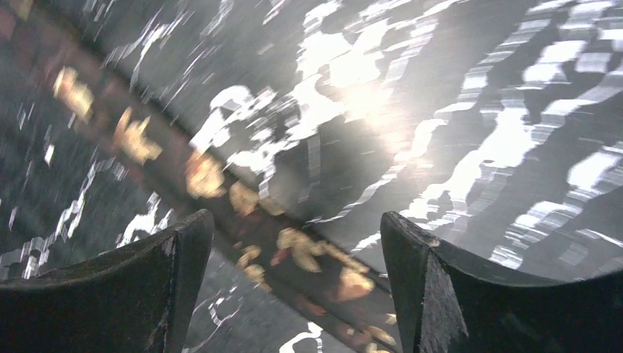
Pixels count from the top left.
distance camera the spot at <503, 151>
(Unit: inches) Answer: About 7.6 inches.
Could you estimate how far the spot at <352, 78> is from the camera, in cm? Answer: About 18.8 centimeters.
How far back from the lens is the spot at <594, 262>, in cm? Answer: About 20.6 centimeters.
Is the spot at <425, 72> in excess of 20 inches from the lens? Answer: No.
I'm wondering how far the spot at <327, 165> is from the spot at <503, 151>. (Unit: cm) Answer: About 10.9 centimeters.
